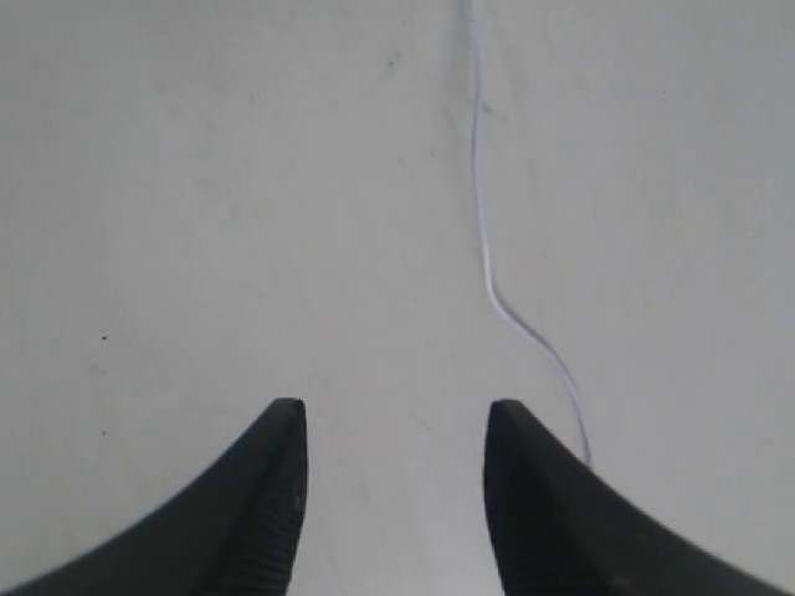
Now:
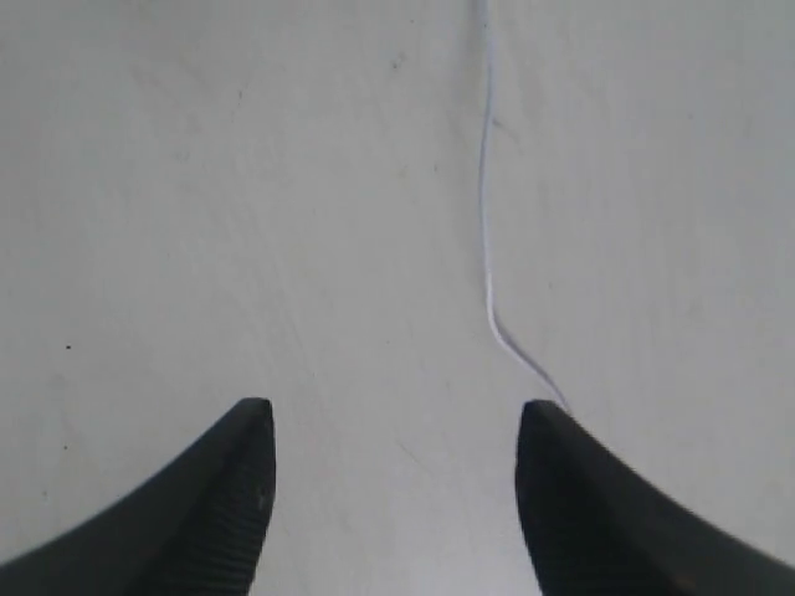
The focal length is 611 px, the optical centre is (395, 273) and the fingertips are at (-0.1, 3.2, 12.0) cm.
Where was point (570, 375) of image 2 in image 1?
[570, 345]
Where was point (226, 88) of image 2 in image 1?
[234, 89]
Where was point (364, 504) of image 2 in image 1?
[382, 479]
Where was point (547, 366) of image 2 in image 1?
[547, 335]
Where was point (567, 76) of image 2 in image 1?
[549, 63]
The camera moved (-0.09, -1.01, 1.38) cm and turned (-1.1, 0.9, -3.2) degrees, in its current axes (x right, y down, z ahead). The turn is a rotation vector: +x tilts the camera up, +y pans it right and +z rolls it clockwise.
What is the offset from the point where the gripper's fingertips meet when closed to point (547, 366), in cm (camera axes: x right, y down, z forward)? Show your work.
Same point in image 1: (547, 335)
Lens distortion: small
Corrected for the turn = (547, 335) rotated by (1.1, -0.9, 3.2) degrees = (533, 331)
Parallax in y = 331 - 366 = -35 px
Pixels from centre = 331 - 273 = 58 px
Depth = (focal length * move down - pixels from centre * move ahead) / parallax = (611 * (-1.01) - 58 * 1.38) / (-35) = (-617.11 - 80.04) / (-35) = -697.15 / (-35) = 19.9 cm
Right of the camera = (x - centre x) * depth / focal length = (547 - 395) * 19.9 / 611 = 5.0 cm
Down from the camera = (y - centre y) * depth / focal length = (366 - 273) * 19.9 / 611 = 3.0 cm
From the fingertips = (right, down, depth) - fingertips = (5.0, 3.0, 19.9) - (-0.1, 3.2, 12.0) = (5.1, -0.2, 7.9) cm
Would the fingertips close on that exact spot? no
